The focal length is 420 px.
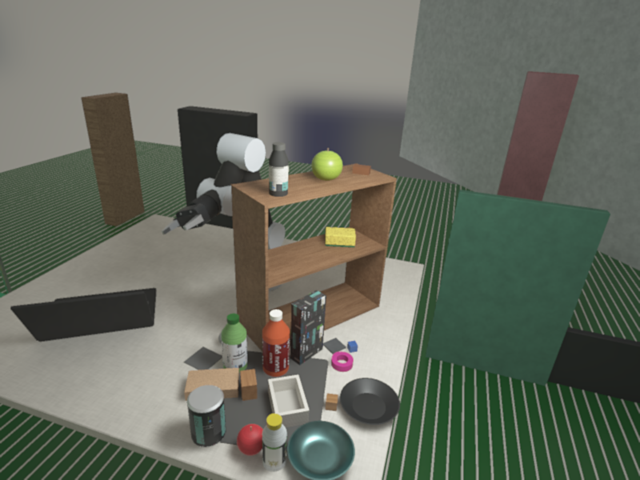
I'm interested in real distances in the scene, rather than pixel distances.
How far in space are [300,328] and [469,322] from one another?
1355 mm

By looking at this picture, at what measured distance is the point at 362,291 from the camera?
143.1cm

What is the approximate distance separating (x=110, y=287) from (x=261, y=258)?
0.691 m

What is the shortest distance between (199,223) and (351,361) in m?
0.545

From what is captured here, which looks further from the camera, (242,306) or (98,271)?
(98,271)

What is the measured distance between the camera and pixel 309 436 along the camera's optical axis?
917mm

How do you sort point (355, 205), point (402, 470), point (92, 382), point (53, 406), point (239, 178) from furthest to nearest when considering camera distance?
point (402, 470), point (355, 205), point (239, 178), point (92, 382), point (53, 406)

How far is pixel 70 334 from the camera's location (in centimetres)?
116.7

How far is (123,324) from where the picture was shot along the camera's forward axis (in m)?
1.195

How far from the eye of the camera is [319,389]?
1.053 meters

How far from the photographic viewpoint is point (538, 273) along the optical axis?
1.930m

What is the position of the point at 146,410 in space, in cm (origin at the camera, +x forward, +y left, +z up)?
(97.1, 40.1, -39.5)

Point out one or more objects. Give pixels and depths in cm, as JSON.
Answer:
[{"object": "block", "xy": [248, 385], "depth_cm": 99.3}, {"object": "bottle", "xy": [234, 344], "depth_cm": 104.5}, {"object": "tray", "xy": [289, 400], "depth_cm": 101.2}, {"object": "can", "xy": [206, 415], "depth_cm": 84.7}]

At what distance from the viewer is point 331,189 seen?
1086 millimetres

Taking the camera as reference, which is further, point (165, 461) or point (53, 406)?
point (53, 406)

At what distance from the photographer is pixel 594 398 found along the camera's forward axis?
209.7 cm

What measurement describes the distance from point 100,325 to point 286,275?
21.53 inches

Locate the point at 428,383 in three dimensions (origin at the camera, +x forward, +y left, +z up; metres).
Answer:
(2.135, -0.552, -0.731)
